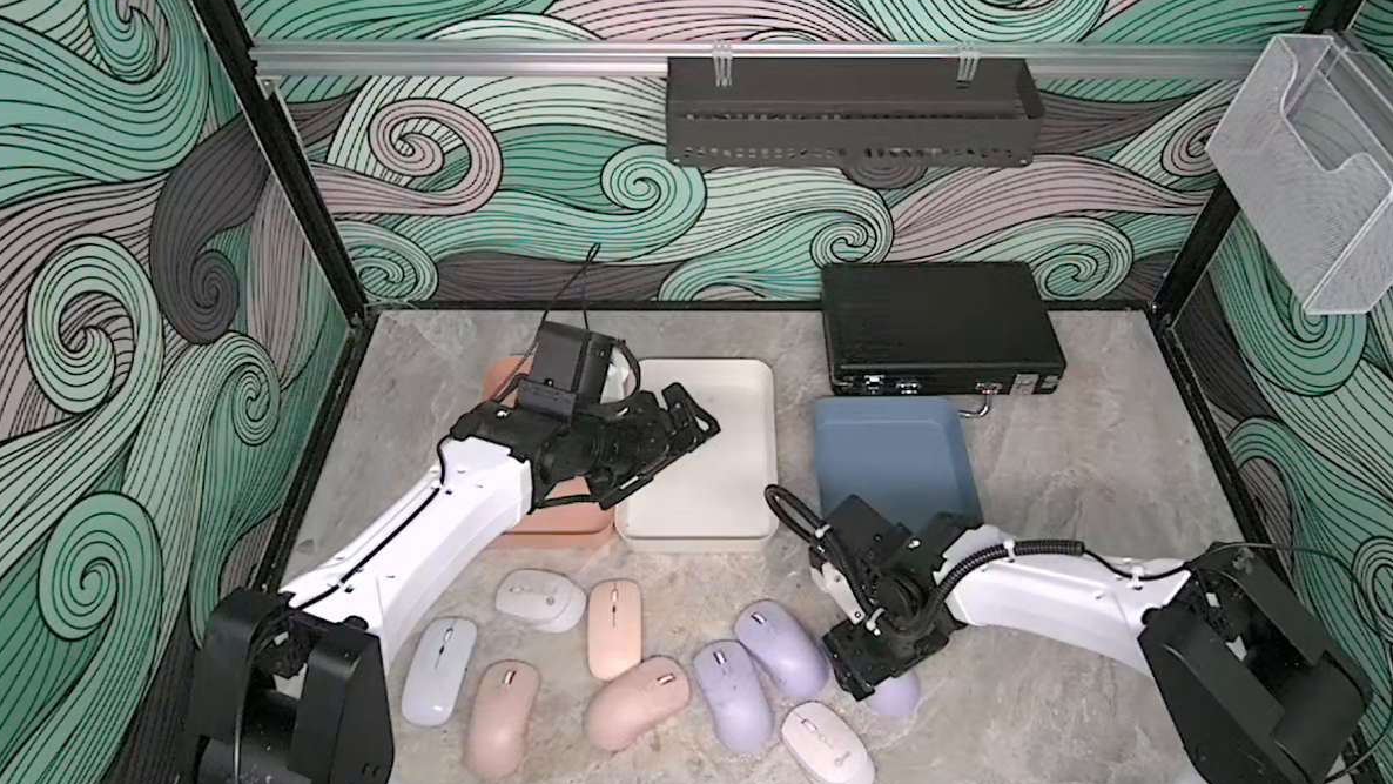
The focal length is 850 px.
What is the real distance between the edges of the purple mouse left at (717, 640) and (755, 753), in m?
0.114
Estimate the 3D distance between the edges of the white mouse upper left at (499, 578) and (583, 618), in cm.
10.9
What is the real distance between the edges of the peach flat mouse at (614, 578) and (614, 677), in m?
0.102
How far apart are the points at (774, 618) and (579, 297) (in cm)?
58.0
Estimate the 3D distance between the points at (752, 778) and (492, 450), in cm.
44.7
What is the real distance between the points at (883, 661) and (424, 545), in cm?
46.3
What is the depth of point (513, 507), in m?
0.596
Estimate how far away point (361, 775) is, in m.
0.461
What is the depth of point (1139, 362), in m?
1.180
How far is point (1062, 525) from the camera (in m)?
1.006
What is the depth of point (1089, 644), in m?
0.546
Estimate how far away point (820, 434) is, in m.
1.088
